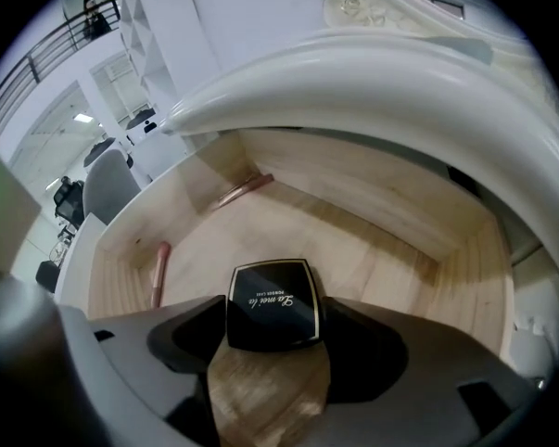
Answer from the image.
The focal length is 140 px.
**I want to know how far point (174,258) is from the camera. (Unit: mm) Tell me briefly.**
It's about 155 mm away.

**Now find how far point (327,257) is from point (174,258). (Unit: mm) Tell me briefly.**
approx 187 mm

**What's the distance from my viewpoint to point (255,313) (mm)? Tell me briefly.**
Close to 98 mm.

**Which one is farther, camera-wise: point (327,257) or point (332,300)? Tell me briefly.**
Farther: point (327,257)

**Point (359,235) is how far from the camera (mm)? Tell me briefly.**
It's roughly 134 mm from the lens.

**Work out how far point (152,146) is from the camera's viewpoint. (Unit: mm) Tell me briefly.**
It's 489 mm away.

